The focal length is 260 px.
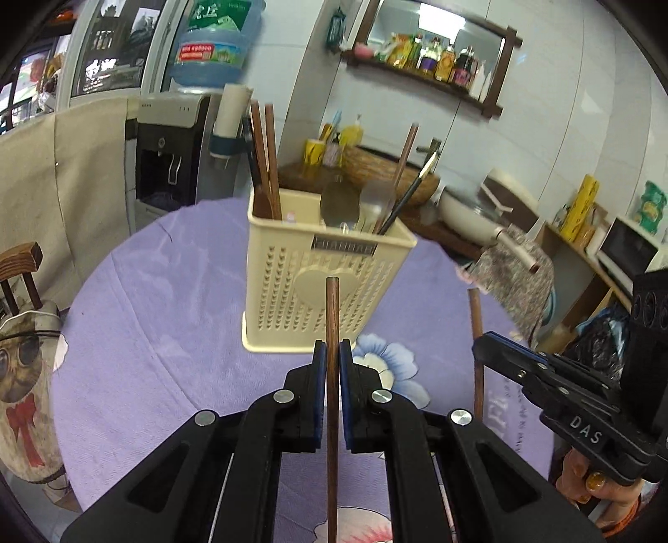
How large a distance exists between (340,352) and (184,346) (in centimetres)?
20.6

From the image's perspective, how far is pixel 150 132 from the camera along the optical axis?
57.9 cm

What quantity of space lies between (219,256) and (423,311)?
0.333 m

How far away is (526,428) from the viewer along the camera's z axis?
24.3 centimetres

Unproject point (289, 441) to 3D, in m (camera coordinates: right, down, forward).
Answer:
(-0.013, 0.049, 0.066)

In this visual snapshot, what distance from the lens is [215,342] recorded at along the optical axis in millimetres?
252

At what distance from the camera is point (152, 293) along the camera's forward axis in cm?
26.9

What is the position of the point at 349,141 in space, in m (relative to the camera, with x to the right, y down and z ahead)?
(0.072, -0.628, 1.033)

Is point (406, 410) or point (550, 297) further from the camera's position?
point (550, 297)

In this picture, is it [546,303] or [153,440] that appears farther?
[546,303]

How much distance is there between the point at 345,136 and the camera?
1.026m

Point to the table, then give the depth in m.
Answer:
[167, 334], 0.236 m

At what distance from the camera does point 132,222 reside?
0.786 meters

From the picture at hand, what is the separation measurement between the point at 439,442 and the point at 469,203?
852 millimetres

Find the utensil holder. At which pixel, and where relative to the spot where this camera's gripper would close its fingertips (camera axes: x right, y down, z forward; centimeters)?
(298, 287), offset (-2.9, -3.0, 8.4)

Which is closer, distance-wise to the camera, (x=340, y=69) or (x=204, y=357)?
(x=204, y=357)

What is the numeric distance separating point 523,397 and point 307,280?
38.2 cm

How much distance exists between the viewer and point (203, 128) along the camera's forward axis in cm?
58.8

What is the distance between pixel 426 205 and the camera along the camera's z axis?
100.8 cm
